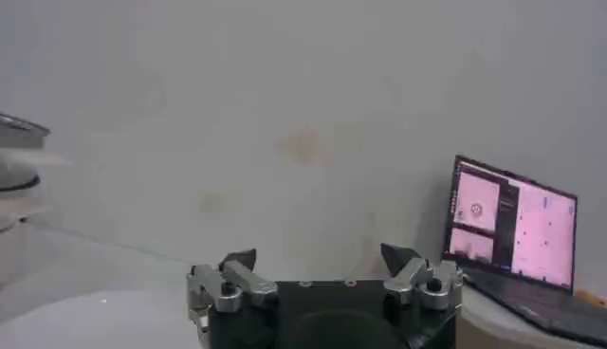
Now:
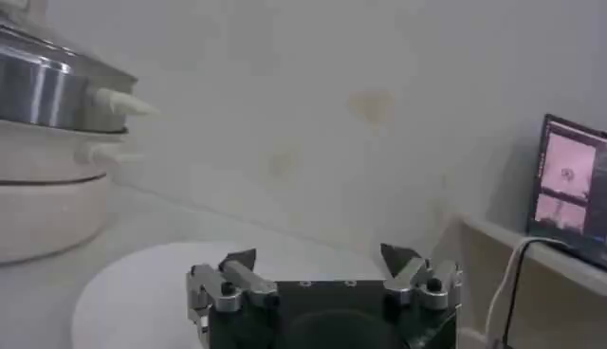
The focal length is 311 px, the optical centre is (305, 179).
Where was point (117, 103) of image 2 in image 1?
[15, 164]
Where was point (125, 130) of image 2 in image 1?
[36, 180]
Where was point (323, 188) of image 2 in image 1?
[256, 225]
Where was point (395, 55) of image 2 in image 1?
[322, 101]
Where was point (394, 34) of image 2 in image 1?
[320, 82]
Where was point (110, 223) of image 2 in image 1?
[20, 273]
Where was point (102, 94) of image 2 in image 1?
[1, 154]
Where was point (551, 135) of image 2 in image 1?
[461, 174]
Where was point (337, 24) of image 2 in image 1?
[266, 71]
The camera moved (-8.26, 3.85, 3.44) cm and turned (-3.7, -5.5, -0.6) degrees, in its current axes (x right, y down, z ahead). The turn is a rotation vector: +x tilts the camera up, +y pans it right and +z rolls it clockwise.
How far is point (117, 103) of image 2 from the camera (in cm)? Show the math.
In image 1: (15, 164)
Lens distortion: small
Corrected for the turn = (15, 164) rotated by (3.7, 5.5, 0.6) degrees = (65, 143)
Disparity in x = 65 - 117 = -52 px
Pixels from centre = 65 - 305 = -240 px
Depth = (focal length * move right - pixels from centre * move ahead) / disparity = (311 * (-8.26) - (-240) * 3.44) / (-52) = (-2568.86 - (-825.6)) / (-52) = -1743.26 / (-52) = 33.5 cm
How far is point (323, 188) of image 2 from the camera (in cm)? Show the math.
In image 1: (256, 225)
Lens distortion: small
Corrected for the turn = (256, 225) rotated by (3.7, 5.5, 0.6) degrees = (286, 204)
Disparity in x = 286 - 323 = -37 px
Pixels from centre = 286 - 305 = -19 px
Depth = (focal length * move right - pixels from centre * move ahead) / disparity = (311 * (-8.26) - (-19) * 3.44) / (-37) = (-2568.86 - (-65.36)) / (-37) = -2503.5 / (-37) = 67.7 cm
